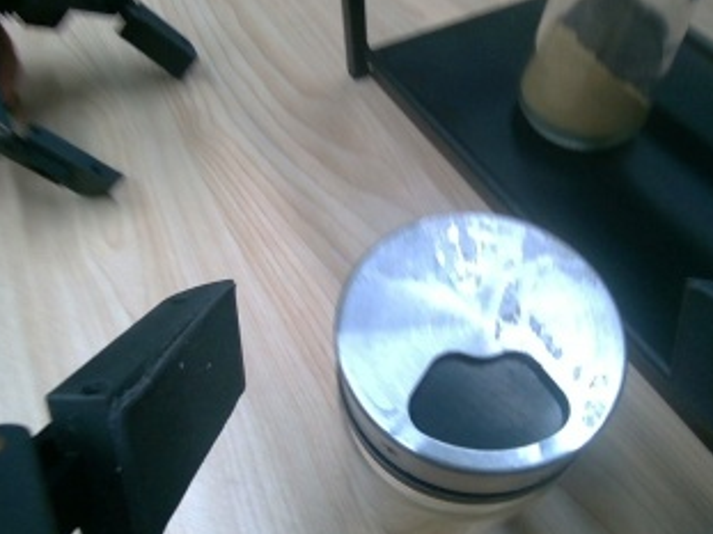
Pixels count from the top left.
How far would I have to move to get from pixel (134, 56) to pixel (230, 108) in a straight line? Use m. 0.086 m
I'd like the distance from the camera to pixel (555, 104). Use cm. 24.2 cm
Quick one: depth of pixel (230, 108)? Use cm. 29.1 cm
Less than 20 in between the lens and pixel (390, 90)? yes
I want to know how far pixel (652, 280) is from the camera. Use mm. 206 mm
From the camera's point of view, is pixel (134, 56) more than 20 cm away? yes
